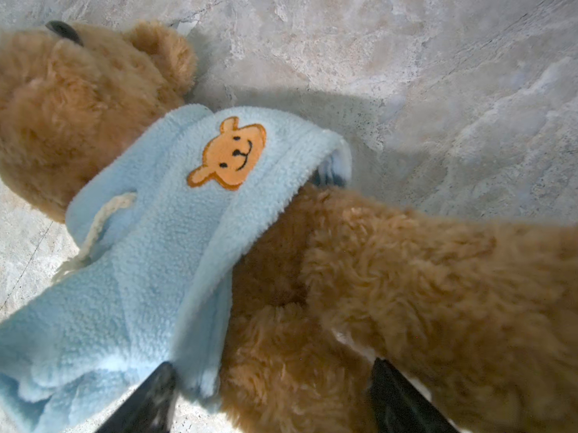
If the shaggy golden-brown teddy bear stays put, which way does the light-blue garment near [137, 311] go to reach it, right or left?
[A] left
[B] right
[B] right
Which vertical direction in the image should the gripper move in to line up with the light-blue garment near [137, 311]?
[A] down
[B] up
[B] up
